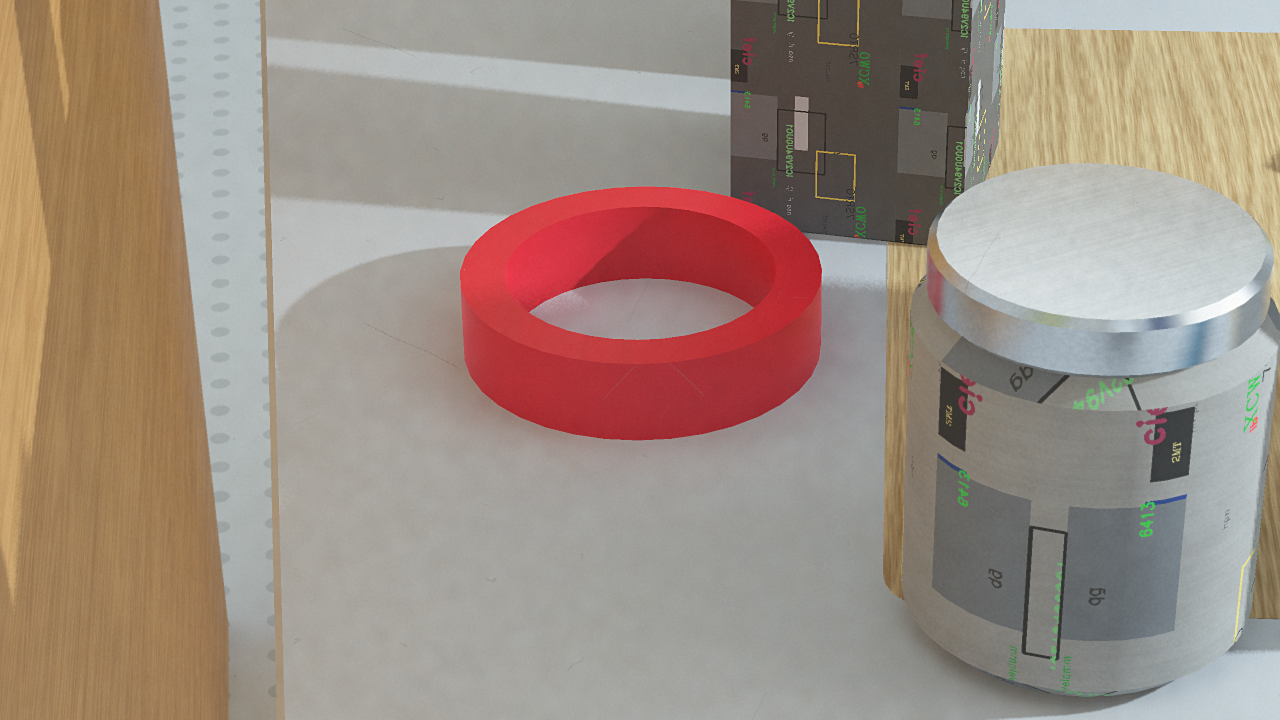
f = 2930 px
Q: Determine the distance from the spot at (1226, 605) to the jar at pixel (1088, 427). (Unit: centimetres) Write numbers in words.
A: seven centimetres
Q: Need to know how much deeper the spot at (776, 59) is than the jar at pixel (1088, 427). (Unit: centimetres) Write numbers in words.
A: twenty-one centimetres
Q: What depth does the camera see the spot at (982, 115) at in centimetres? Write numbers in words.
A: eighty-nine centimetres
